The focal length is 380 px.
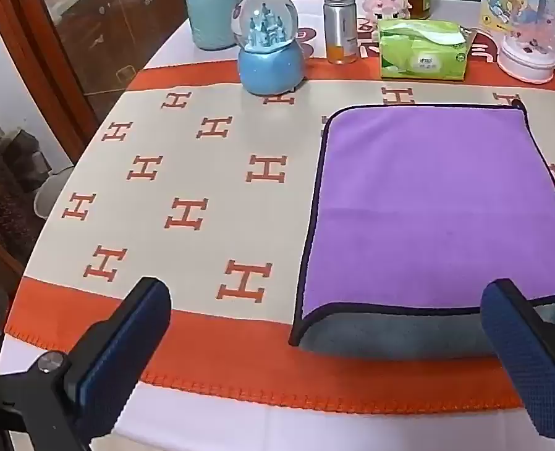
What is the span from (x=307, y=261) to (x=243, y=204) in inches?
4.29

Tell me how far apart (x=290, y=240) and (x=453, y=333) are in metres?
0.189

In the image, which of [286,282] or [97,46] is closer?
[286,282]

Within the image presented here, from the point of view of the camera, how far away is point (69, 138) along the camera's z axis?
1315 mm

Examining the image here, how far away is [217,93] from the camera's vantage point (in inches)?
22.74

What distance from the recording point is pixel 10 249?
1.294 meters

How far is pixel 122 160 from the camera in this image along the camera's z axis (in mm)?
519

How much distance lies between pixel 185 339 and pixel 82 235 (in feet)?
0.694

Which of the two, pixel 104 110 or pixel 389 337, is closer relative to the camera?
pixel 389 337

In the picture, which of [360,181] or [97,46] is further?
[97,46]

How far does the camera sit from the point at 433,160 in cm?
42.2

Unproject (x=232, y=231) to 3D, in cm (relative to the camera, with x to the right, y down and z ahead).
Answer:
(-5.0, 0.7, 41.8)

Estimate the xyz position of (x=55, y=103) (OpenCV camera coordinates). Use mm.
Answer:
(-834, -414, 1184)

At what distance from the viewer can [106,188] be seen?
1.618ft

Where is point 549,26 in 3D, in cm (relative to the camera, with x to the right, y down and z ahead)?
(41.3, -29.6, 41.2)

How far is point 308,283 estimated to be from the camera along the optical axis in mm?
362

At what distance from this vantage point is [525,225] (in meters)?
0.350

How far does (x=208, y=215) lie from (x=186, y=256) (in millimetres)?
56

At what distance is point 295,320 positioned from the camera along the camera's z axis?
34.4cm

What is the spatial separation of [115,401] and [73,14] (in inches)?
50.57

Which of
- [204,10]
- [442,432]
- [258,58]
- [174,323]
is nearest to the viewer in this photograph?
[442,432]

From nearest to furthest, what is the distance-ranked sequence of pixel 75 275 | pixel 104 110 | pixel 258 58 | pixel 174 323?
pixel 174 323, pixel 75 275, pixel 258 58, pixel 104 110

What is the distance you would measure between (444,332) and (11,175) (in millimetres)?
1556
